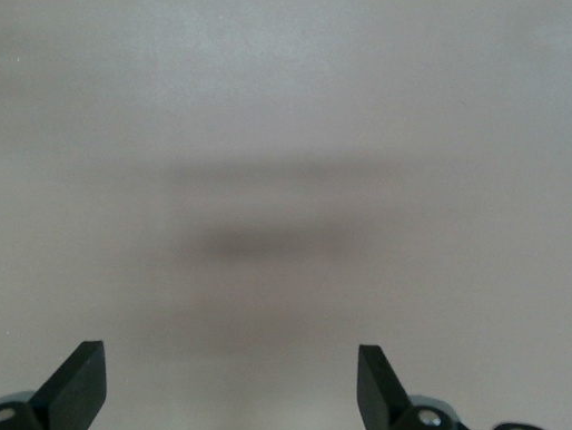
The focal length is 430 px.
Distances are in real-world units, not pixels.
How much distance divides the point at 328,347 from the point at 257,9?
44.6 cm

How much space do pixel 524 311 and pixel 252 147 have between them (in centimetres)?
44.0

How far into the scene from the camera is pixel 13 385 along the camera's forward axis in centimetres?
58.8

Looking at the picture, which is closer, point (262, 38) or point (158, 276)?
point (262, 38)

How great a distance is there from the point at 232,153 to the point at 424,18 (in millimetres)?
277

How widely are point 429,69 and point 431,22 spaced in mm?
53

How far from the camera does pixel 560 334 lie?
631mm

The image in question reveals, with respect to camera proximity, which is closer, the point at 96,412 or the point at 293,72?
the point at 96,412

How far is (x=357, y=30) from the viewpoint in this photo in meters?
0.498

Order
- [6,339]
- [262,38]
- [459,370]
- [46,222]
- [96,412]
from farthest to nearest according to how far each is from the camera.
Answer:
[459,370] → [6,339] → [46,222] → [262,38] → [96,412]

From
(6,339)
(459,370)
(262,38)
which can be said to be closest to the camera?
(262,38)

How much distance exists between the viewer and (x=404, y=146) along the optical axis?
0.540m

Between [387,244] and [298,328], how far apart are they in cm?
16.5

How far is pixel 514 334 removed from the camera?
62.5 centimetres

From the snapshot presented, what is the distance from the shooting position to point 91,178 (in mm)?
519

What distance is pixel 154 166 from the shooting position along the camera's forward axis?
0.521 metres

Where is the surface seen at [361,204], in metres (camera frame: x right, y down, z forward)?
(0.095, -0.014, 0.555)

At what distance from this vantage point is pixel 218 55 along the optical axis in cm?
49.2

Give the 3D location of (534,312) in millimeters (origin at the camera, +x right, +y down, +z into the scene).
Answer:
(345, 135, 618)

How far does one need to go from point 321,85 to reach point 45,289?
441 millimetres

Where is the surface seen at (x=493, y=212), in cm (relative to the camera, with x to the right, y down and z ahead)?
(27.0, -0.4, 57.3)

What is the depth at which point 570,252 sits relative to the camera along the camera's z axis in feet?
1.958
